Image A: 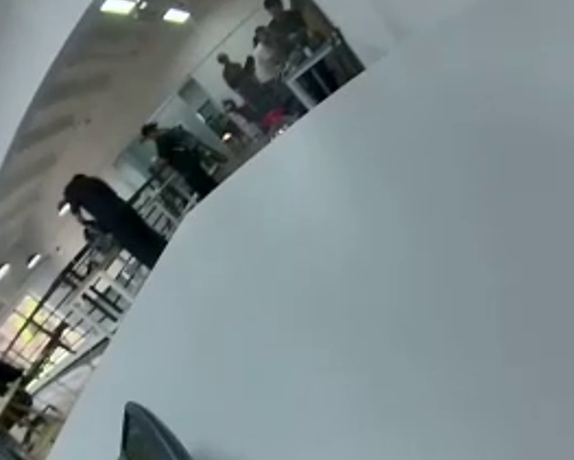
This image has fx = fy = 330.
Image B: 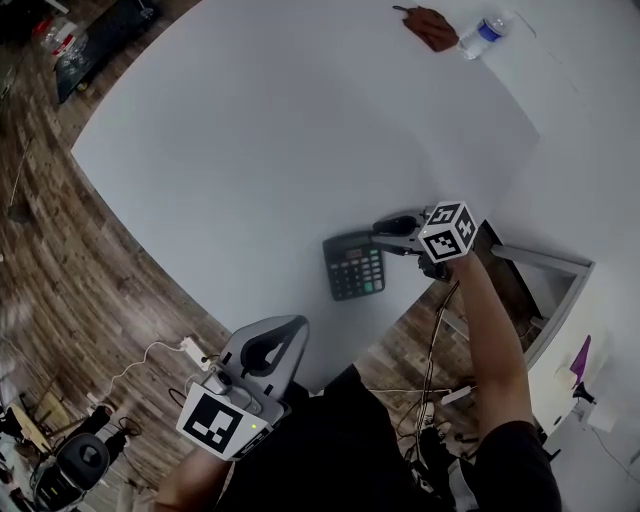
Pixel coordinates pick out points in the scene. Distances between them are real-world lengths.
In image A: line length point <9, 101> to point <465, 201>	3199 mm
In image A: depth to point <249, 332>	281 mm
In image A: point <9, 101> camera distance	2142 mm
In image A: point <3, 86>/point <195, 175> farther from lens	point <195, 175>
